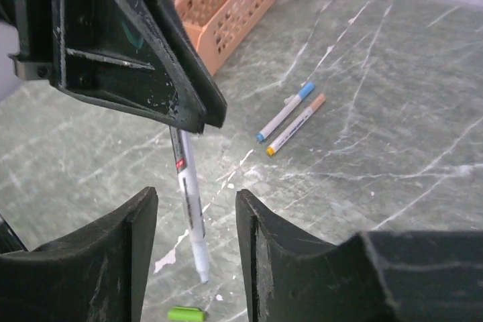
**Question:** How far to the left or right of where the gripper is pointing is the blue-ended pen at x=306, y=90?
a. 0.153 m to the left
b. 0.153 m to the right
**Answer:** b. 0.153 m to the right

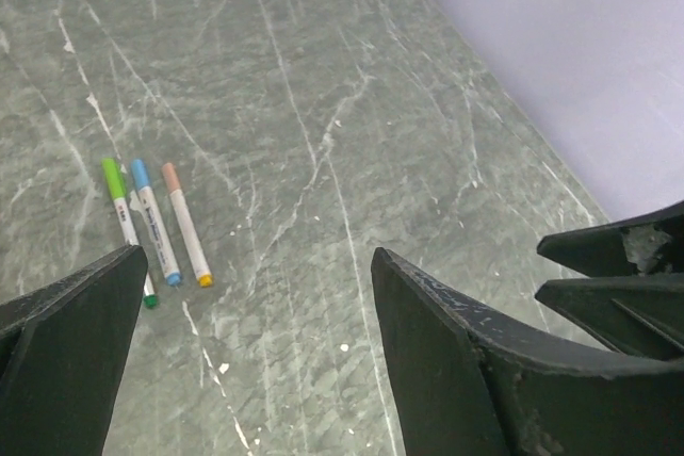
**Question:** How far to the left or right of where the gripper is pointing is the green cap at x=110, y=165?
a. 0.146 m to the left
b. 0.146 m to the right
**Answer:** a. 0.146 m to the left

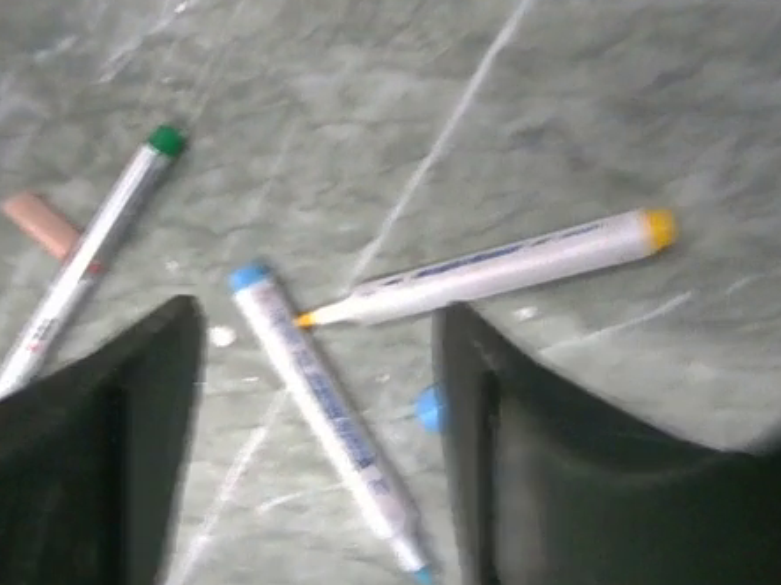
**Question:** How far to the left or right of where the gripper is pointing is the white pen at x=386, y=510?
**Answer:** 0.018 m to the right.

